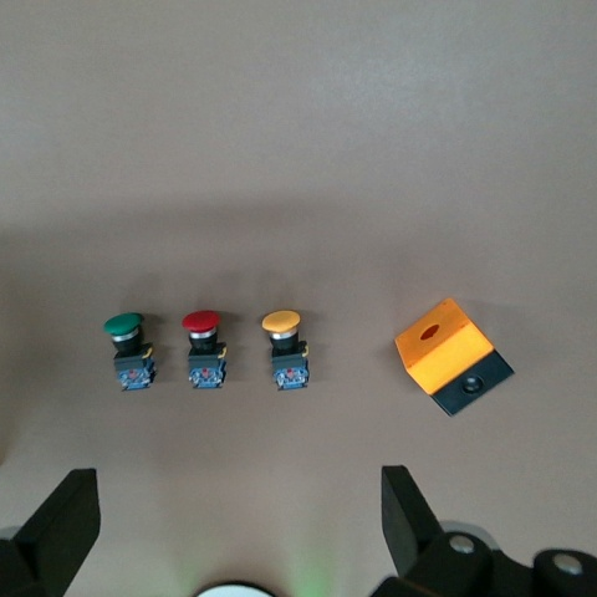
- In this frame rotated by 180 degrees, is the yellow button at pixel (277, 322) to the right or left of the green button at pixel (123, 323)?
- Left
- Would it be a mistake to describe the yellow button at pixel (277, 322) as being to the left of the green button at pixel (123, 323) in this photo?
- Yes
